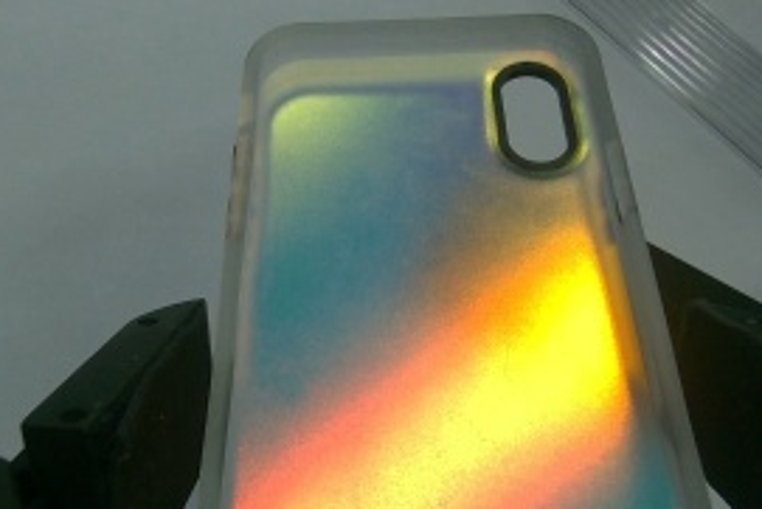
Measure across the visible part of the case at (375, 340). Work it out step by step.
Physical span: about 6.4 cm
Edges: (217, 340), (667, 340)
Span in the image = 667 - 217 = 450 px
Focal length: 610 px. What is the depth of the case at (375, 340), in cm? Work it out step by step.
Depth = focal length * physical span / span in the image = 610 * 6.4 / 450 = 8.7 cm
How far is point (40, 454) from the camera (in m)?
0.065
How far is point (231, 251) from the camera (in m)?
0.095
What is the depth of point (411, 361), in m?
0.084
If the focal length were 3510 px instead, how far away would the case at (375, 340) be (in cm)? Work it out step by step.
Depth = focal length * physical span / span in the image = 3510 * 6.4 / 450 = 49.9 cm
